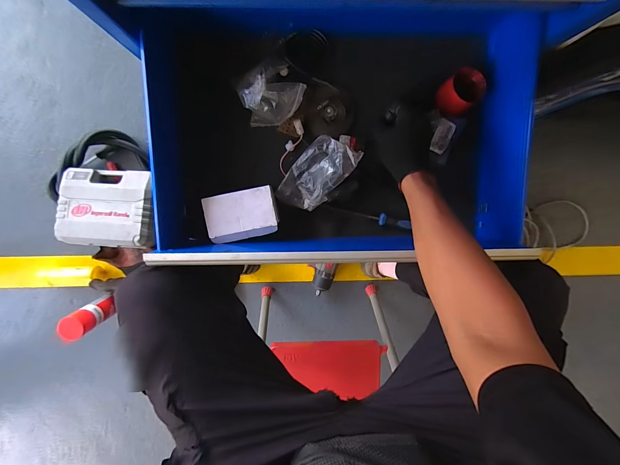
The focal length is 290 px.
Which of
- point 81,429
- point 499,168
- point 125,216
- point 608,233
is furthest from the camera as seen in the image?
point 608,233

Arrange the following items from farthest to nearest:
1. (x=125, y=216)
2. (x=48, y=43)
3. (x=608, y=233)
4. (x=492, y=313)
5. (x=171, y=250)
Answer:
(x=608, y=233), (x=48, y=43), (x=125, y=216), (x=171, y=250), (x=492, y=313)

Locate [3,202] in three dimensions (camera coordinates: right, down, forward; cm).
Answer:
(-96.1, -9.5, 90.1)

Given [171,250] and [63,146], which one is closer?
[171,250]

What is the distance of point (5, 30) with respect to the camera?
89.0cm

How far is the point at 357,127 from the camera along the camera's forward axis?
61.0 cm

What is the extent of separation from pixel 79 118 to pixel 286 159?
2.680 feet

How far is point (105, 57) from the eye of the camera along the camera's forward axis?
35.17 inches

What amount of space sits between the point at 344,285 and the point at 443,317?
0.638 meters

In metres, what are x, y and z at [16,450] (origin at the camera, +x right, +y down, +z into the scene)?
(-1.021, 0.759, 1.000)

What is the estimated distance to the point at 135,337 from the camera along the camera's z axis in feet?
1.310

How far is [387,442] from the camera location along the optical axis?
0.395 meters

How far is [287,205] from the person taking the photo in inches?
21.97

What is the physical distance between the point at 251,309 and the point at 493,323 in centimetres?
76.8

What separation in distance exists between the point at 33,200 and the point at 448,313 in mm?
1224

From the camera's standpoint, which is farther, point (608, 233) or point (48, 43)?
point (608, 233)

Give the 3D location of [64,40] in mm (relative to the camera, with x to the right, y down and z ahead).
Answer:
(-764, -598, 896)

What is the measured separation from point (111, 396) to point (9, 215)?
2.289 ft

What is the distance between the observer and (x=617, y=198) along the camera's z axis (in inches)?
48.19

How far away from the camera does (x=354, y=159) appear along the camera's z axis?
1.664 ft

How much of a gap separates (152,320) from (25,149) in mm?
922

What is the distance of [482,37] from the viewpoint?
20.03 inches

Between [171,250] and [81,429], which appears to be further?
[81,429]
